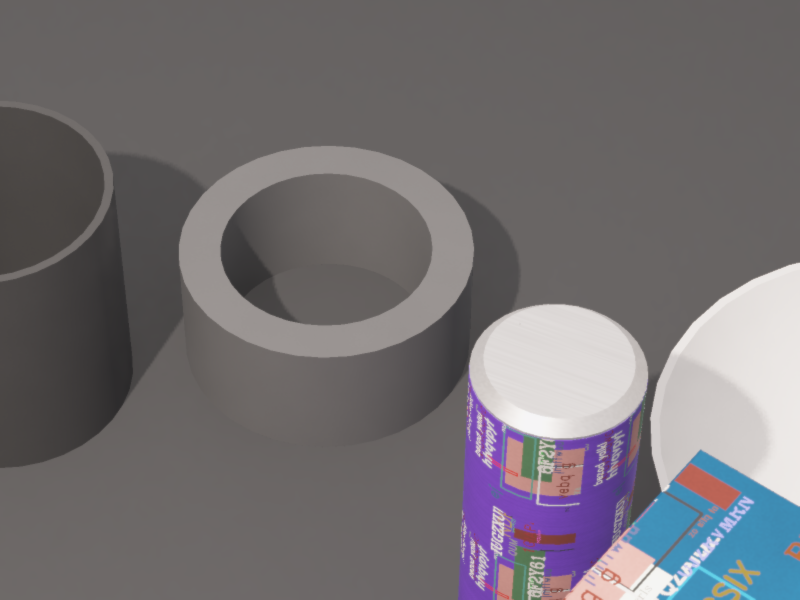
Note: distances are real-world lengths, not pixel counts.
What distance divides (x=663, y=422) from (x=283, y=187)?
172 mm

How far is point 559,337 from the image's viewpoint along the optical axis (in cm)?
72.2

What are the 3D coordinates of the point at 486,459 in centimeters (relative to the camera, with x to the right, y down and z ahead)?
(2.6, 4.8, 72.4)

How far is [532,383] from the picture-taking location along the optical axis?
709mm

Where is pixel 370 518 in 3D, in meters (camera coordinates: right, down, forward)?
(-0.010, 0.076, 0.843)

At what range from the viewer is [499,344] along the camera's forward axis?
71.9 cm

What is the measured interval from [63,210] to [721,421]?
0.814 ft

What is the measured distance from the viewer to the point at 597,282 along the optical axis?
0.922m

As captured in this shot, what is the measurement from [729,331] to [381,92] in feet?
0.687

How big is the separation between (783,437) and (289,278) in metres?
0.197

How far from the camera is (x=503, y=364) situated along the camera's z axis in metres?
0.714

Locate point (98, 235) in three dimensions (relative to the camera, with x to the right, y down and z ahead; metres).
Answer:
(-0.101, -0.022, 0.810)

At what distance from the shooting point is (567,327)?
0.724 metres

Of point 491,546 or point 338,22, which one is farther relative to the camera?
point 338,22

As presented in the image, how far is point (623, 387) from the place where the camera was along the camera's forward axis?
0.708 m

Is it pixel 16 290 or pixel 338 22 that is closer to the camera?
pixel 16 290

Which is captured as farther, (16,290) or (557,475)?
(16,290)

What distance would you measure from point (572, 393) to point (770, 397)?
0.177 meters

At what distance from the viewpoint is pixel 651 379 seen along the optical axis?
2.916 ft

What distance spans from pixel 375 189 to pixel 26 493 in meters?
0.169

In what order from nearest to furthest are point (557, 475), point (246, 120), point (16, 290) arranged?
point (557, 475) < point (16, 290) < point (246, 120)

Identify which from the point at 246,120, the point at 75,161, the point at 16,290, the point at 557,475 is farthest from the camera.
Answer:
the point at 246,120

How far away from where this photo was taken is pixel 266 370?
84.1cm
